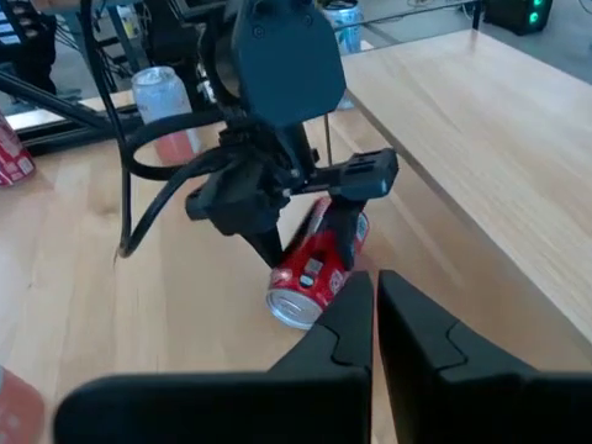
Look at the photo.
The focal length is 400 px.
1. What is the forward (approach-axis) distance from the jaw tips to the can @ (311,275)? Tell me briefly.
Looks like 17.6 cm.
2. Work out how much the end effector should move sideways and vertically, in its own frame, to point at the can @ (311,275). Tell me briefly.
You'd move 2.7 cm to the left and 9.1 cm down.
